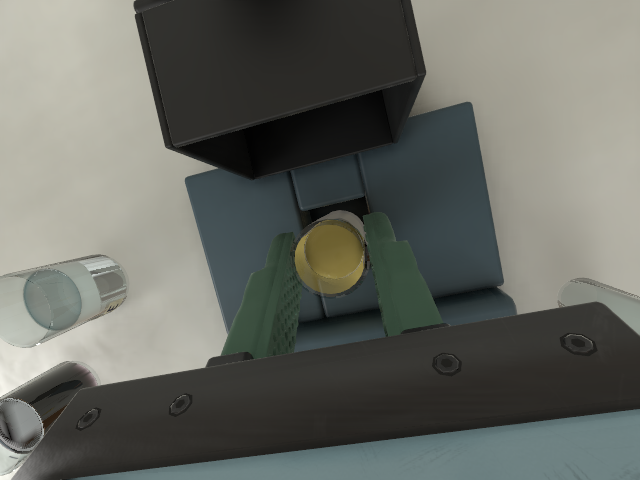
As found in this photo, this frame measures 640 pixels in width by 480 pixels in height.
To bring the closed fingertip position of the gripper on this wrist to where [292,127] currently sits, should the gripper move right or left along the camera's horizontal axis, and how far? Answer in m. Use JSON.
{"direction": "left", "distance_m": 0.022}

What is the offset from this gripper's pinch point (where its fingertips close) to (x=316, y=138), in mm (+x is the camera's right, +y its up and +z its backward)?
(-8, 60, -36)

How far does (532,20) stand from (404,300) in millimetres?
249

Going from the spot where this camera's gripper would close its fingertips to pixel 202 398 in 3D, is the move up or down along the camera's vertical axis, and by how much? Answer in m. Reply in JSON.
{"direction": "down", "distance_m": 0.030}

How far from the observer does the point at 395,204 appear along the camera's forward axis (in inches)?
7.62

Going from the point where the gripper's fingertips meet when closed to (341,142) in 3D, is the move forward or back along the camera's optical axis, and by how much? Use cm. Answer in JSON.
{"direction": "forward", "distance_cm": 3.4}

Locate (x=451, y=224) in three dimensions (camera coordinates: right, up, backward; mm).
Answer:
(78, 9, -191)

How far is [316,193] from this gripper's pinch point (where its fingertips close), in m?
0.055

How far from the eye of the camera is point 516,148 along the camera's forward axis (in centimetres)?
23.7

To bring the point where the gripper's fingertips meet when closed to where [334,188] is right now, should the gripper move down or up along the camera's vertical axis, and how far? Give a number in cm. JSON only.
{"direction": "up", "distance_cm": 3.2}

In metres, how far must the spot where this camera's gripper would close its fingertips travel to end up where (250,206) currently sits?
0.075

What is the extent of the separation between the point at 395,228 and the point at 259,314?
0.118 meters

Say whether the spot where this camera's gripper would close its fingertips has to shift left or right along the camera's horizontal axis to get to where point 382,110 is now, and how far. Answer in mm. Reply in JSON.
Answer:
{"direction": "right", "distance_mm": 29}

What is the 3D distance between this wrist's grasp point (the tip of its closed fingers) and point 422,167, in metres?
0.078

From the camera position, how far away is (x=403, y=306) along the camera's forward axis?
0.287ft

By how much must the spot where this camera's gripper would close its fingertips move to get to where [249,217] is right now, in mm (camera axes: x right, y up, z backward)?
(-50, 15, -53)

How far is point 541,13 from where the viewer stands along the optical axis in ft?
0.733

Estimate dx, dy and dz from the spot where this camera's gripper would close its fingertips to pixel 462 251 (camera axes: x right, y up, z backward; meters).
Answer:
(0.079, -0.006, -0.040)

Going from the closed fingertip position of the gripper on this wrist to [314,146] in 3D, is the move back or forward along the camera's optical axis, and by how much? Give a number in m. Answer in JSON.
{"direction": "forward", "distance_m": 0.036}

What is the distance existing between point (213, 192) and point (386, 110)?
0.380 ft
